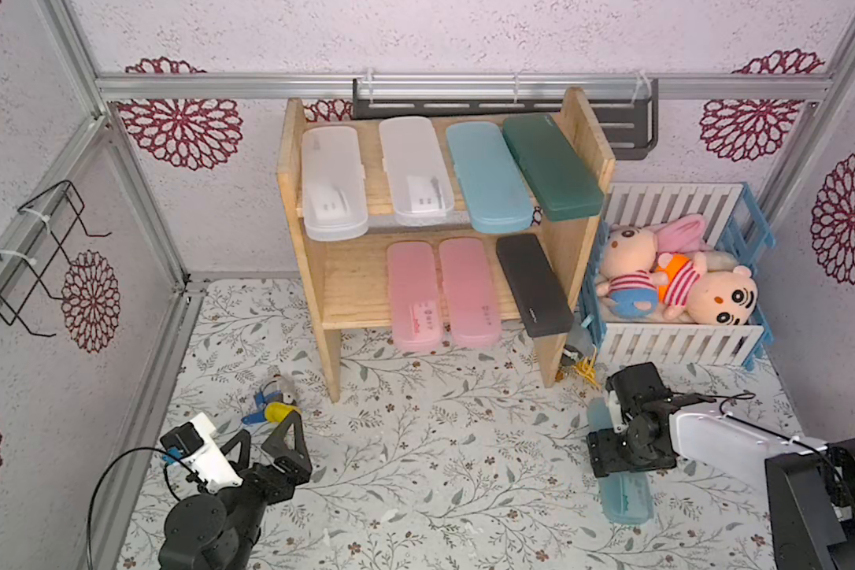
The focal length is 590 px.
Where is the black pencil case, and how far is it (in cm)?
(542, 305), 88.9 cm
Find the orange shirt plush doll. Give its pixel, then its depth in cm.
(687, 290), 105.2 cm
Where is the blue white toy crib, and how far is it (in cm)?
(738, 227), 117.8 cm
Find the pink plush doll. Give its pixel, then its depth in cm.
(633, 278), 105.6 cm
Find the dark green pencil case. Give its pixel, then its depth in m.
(564, 189), 0.720 m
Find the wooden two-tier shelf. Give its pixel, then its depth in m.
(579, 119), 0.785 m
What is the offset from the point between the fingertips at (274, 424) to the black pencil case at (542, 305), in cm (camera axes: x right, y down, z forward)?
37.0, -15.8, 13.9
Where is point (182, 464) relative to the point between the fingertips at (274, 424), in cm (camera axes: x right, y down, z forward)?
-6.4, 2.2, -12.8
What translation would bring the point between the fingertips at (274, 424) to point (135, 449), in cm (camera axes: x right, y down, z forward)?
-8.0, -0.8, -19.5
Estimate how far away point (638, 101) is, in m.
0.952
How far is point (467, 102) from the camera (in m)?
0.959
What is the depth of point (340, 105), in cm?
100.1
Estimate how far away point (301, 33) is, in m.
0.904
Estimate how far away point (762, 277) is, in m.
1.203
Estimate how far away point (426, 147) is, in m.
0.778
